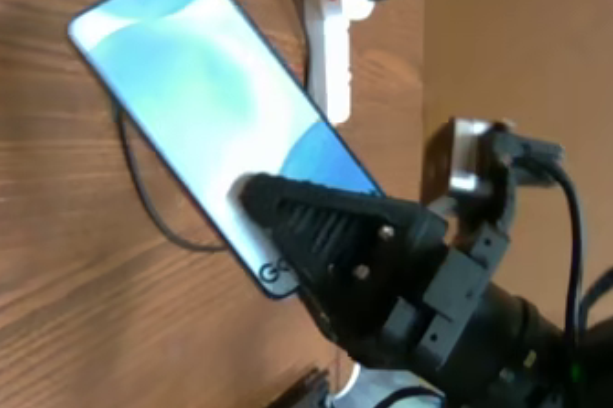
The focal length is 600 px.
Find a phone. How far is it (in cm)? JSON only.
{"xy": [182, 57], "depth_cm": 27.1}
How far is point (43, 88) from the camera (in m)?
0.348
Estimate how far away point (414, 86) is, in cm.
92.4
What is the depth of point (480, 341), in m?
0.255
